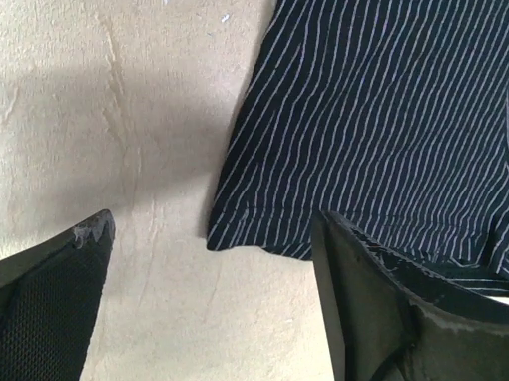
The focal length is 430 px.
* **lateral correction for the striped cloth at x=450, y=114:** right
* **TCP to the striped cloth along tool axis:** 7.2 centimeters
